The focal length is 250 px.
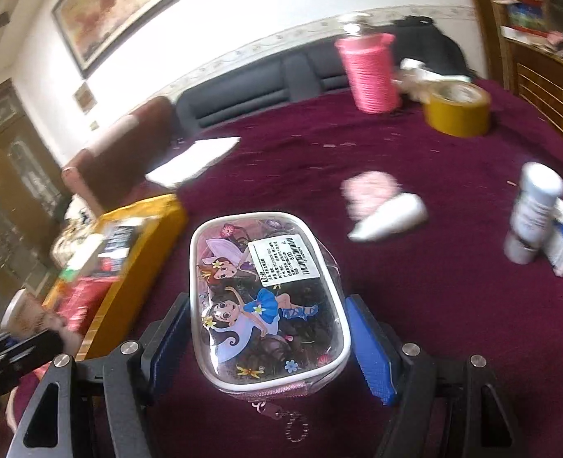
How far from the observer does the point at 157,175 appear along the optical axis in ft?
1.749

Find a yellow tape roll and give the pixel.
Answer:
(459, 109)

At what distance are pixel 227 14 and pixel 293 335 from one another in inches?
71.98

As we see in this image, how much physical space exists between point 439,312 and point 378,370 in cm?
11.5

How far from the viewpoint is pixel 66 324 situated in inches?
8.44

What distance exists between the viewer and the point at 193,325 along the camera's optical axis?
0.336ft

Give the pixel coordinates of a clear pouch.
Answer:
(268, 300)

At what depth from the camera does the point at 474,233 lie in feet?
0.586

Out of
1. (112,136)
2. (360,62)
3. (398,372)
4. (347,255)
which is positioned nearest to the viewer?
(398,372)

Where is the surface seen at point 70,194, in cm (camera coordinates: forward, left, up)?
(244.5, 275.1, 46.0)

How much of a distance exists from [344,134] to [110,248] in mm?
402

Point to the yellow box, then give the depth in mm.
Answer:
(140,243), 280 mm

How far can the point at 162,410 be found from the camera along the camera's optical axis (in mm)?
158

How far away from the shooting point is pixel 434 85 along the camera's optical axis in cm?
29.8

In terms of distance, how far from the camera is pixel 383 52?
0.315 m

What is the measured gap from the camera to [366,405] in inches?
4.92

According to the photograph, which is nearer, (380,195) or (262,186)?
(380,195)

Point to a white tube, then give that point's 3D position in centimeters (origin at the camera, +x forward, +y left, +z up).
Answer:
[389, 220], at (20.1, -9.2, 0.7)

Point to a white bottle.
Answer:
(531, 214)

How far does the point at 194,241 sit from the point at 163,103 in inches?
75.79

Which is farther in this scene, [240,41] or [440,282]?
[240,41]

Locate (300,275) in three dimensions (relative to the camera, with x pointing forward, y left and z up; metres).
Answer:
(0.121, -0.009, -0.023)

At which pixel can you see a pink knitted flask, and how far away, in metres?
(368, 70), 0.339 metres
